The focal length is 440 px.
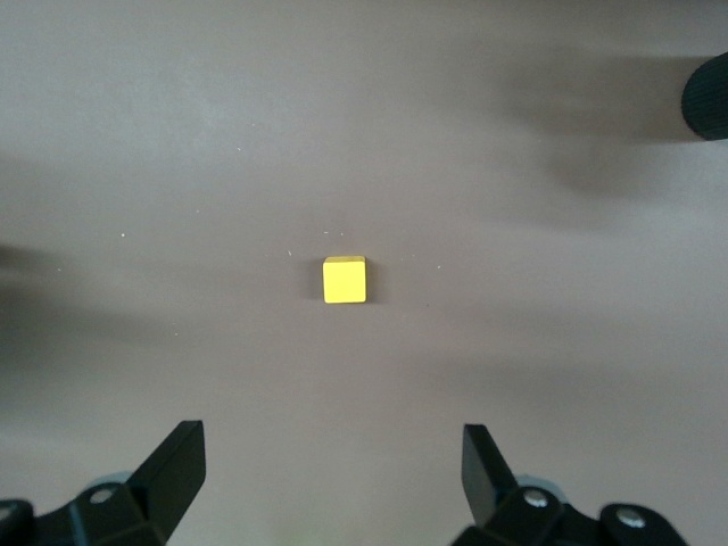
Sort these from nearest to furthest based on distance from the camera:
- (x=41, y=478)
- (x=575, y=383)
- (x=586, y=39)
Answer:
(x=586, y=39), (x=575, y=383), (x=41, y=478)

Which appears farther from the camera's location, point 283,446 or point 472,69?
point 283,446

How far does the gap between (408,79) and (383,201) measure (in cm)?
14.8

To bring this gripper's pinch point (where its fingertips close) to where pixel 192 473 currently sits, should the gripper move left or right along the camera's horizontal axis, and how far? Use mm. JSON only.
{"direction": "left", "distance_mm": 46}

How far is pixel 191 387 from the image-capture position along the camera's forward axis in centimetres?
60.3

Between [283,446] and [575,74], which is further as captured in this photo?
[283,446]

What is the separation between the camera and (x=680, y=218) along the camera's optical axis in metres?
0.545

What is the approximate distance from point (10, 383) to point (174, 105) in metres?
0.452

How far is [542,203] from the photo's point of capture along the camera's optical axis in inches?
21.49

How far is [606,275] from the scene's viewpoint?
560 millimetres

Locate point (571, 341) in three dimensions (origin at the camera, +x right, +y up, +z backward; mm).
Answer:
(269, -88, -576)

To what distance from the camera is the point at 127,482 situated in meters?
0.112

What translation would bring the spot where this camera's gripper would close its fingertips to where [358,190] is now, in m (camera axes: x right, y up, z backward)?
(0.001, 0.165, -0.386)

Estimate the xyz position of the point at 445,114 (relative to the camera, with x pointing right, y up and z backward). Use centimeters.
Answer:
(9.5, 19.4, -53.0)

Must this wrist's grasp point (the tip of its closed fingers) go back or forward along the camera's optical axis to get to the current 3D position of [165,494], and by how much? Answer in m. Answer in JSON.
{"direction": "back", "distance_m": 0.043}

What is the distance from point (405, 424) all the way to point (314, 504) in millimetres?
181

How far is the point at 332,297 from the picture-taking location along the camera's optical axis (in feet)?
1.717

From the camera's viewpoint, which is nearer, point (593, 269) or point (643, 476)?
point (593, 269)

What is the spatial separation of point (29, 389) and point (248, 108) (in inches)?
19.54

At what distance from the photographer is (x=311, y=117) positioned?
0.535m

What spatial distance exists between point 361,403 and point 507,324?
0.731ft

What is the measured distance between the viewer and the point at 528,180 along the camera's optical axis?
0.541m

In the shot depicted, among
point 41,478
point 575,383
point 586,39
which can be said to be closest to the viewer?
point 586,39

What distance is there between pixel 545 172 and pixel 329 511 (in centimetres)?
55.0

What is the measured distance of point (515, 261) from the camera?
0.560 meters

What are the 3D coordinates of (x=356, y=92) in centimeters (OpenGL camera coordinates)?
(-1.2, 22.0, -52.9)

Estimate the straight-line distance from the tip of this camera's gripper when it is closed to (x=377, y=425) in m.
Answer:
0.467
